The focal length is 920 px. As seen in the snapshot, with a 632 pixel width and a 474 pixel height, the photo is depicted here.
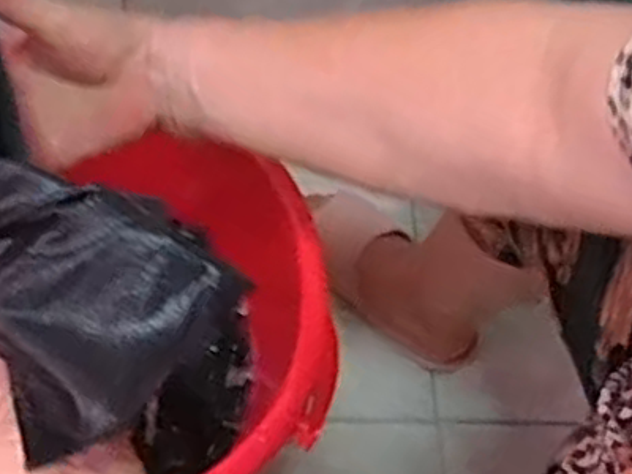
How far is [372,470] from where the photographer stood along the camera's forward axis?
89.6cm

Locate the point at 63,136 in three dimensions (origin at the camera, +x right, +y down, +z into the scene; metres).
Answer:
(-0.145, -0.058, 0.516)

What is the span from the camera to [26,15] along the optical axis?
1.510 ft

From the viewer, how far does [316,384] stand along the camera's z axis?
0.583m

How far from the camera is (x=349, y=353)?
950 mm

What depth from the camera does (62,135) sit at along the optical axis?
0.516 metres

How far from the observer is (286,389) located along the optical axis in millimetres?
573

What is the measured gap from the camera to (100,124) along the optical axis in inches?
20.03

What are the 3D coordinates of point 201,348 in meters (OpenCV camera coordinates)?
(-0.091, 0.086, 0.721)

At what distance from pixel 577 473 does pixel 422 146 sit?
0.157 metres

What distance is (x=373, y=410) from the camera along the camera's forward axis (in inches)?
36.19

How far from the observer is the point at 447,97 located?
43.1 centimetres

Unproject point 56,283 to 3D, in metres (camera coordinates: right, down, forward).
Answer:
(-0.093, 0.017, 0.325)

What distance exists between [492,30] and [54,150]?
9.99 inches

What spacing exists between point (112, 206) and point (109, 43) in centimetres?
19.0
